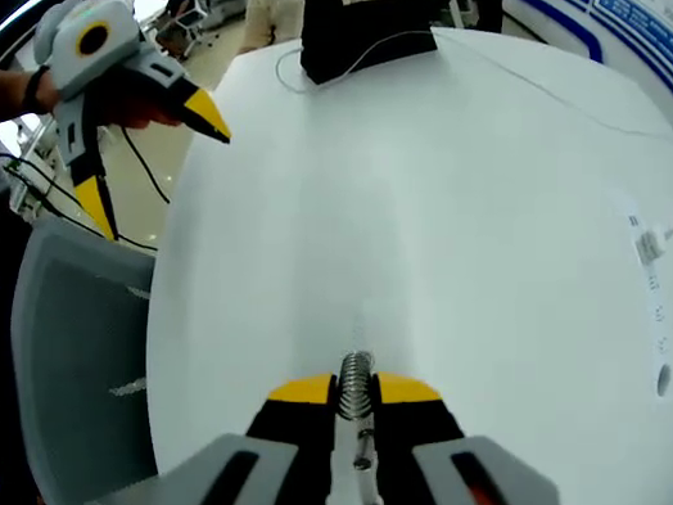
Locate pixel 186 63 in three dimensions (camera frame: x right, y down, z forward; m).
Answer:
(-1.907, -2.298, 2.349)

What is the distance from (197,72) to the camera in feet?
6.903

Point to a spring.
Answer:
(353, 384)

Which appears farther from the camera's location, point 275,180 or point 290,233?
point 275,180

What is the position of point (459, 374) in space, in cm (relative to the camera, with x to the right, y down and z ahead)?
(9.2, 9.4, 17.6)

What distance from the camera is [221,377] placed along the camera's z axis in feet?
0.674

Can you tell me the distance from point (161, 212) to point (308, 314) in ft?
5.214

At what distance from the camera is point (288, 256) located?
23.8cm

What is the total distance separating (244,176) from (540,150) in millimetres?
349

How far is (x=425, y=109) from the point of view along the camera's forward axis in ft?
0.927

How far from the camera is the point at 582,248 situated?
18.7 centimetres

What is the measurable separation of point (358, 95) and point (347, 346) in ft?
0.980

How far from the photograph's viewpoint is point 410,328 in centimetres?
19.7

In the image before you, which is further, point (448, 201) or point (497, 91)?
point (497, 91)

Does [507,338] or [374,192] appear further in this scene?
[374,192]

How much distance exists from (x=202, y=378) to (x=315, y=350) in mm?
114

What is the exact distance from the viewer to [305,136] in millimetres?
293

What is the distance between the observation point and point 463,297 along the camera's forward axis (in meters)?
0.198
